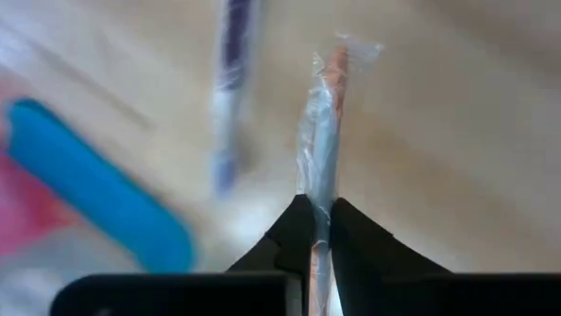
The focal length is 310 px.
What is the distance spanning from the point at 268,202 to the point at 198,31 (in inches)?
3.95

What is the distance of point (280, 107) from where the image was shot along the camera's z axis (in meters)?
0.149

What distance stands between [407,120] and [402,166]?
22 millimetres

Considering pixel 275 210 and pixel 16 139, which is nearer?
pixel 275 210

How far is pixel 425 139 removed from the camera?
12.7cm

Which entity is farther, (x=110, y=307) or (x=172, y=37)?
(x=172, y=37)

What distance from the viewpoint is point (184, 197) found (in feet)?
0.714

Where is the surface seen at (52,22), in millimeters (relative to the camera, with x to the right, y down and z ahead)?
(-138, -82, 188)

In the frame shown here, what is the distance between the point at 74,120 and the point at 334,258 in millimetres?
225

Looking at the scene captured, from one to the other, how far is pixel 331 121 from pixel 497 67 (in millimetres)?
66

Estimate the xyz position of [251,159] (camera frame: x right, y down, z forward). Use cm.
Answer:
(-1.6, 0.1, 17.3)

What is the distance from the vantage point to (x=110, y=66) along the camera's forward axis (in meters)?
0.185

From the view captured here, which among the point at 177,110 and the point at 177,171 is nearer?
the point at 177,110

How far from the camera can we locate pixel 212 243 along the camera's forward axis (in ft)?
0.756

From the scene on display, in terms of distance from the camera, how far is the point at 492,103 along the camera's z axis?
11.0 centimetres

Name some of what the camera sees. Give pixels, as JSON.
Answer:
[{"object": "wrapped orange-and-white toothbrush", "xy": [323, 125]}]

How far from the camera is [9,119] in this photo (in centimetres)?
26.4

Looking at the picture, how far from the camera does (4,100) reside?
0.257 m
